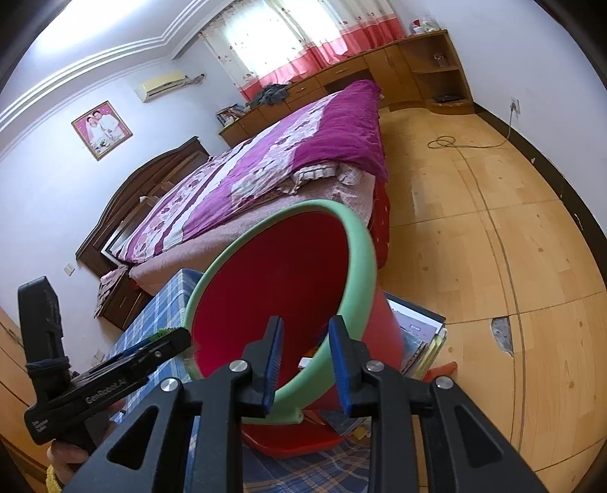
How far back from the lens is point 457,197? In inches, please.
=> approximately 35.6 in
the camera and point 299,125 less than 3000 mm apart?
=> yes
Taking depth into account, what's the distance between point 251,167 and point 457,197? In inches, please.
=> approximately 39.3 in
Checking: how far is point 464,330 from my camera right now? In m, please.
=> approximately 0.563 m
